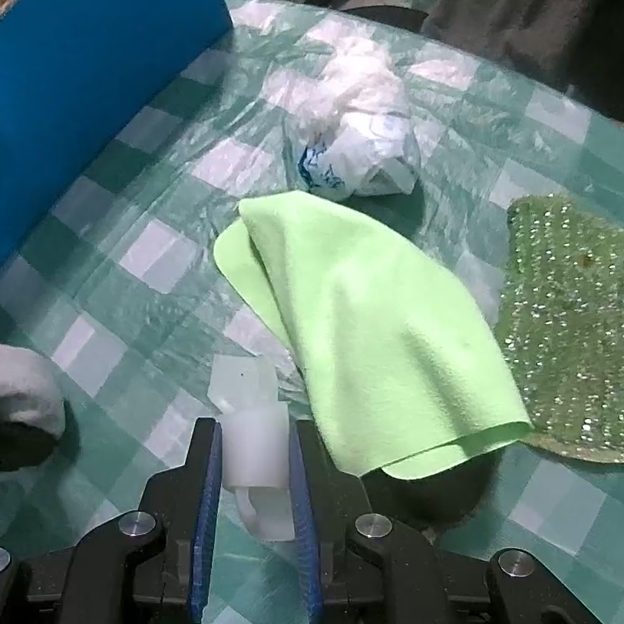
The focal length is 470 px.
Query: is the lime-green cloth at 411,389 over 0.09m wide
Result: no
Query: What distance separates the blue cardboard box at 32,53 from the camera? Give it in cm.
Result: 18.8cm
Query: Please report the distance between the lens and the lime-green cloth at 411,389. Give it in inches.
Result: 5.1in
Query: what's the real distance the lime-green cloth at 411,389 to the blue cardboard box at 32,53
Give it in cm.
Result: 22.3cm
